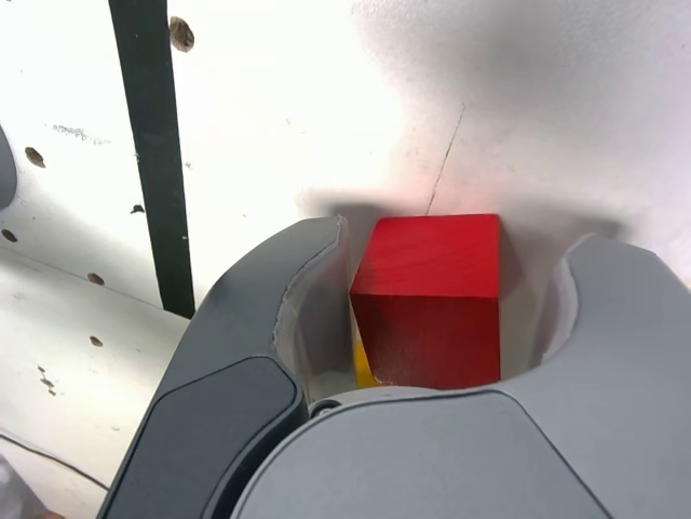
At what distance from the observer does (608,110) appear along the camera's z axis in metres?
0.11

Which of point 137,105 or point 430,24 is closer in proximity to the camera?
point 430,24

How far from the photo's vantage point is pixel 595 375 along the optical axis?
0.203ft

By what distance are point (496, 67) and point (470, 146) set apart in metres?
0.02

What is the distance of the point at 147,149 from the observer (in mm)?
158

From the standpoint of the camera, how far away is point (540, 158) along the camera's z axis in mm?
118

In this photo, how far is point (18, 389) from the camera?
0.37m

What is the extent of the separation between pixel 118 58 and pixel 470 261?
130 millimetres

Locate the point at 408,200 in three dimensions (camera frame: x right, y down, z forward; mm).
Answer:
(22, -20, 139)

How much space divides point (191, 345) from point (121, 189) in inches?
4.83

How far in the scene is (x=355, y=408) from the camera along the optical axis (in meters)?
0.06

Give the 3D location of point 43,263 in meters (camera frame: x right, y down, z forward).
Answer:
(-0.164, 0.002, 0.229)

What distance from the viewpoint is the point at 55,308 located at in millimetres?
257

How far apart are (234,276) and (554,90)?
92 mm

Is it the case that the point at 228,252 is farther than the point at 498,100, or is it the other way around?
the point at 228,252

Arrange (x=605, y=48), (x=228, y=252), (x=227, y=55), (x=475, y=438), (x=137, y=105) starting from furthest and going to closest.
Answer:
(x=228, y=252), (x=137, y=105), (x=227, y=55), (x=605, y=48), (x=475, y=438)

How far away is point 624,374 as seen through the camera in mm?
62

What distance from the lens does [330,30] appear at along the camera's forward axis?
0.11 metres

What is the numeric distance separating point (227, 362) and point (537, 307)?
0.385ft

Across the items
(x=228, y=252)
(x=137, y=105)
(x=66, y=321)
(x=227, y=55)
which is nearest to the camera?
(x=227, y=55)

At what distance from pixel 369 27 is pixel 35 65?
0.12m

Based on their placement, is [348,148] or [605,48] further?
[348,148]

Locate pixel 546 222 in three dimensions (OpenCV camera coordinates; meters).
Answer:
(0.063, -0.012, 0.129)
